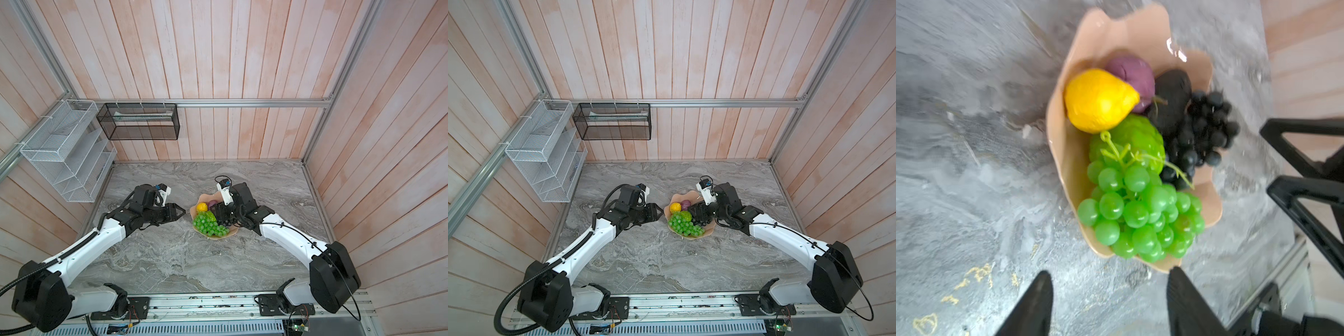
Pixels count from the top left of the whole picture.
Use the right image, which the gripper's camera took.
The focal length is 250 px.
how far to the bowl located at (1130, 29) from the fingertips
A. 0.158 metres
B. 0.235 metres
B
